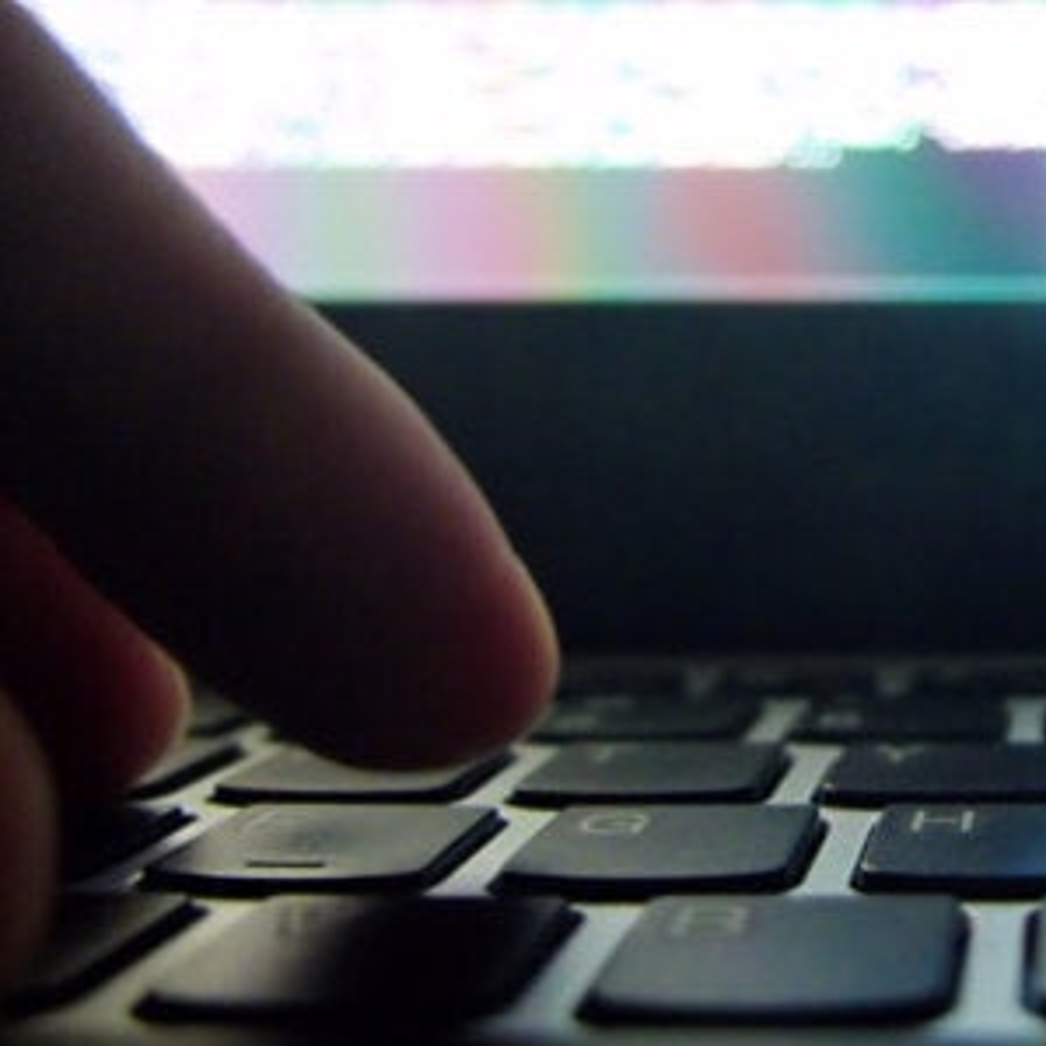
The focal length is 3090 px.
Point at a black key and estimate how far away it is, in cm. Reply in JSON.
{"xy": [365, 963], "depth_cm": 13.5}
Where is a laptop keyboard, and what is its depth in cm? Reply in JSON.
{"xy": [823, 862], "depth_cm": 15.5}
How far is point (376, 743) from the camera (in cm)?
15.3
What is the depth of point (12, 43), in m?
0.141
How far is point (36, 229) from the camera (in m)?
0.141
